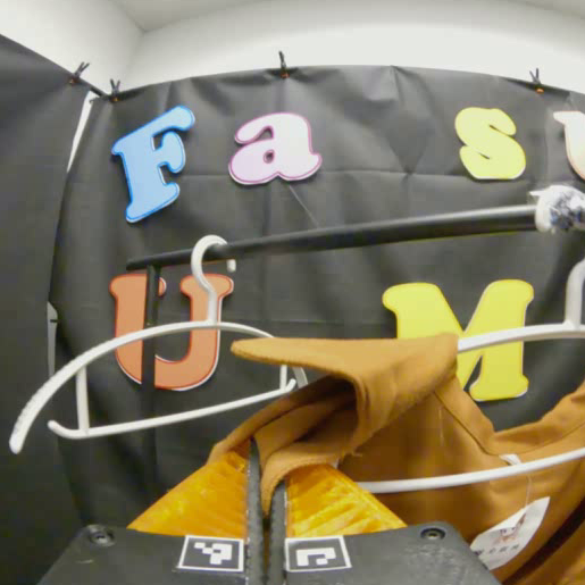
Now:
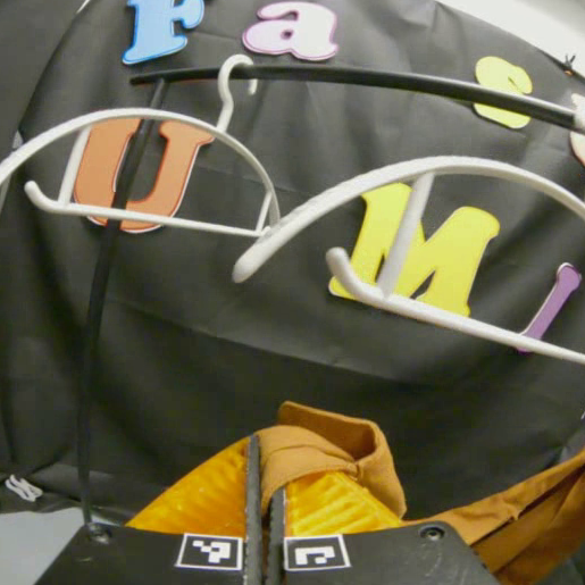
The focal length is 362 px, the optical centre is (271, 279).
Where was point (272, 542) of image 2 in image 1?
on the gripper
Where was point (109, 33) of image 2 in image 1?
[105, 188]
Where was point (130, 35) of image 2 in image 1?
[125, 189]
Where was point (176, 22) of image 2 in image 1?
[163, 167]
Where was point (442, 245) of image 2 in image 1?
[481, 329]
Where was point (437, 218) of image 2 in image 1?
[469, 304]
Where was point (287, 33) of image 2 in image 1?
[269, 155]
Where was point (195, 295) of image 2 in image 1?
hidden
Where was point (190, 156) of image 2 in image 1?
[214, 312]
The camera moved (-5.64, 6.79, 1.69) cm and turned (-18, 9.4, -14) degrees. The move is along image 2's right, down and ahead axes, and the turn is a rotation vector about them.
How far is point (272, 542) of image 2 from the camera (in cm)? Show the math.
In image 1: it moves with the camera, so can't triangulate
Estimated depth ~ 6.7 cm
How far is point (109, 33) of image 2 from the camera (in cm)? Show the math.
In image 1: (105, 188)
Lens distortion: too large to triangulate
Estimated depth ~ 62.8 cm
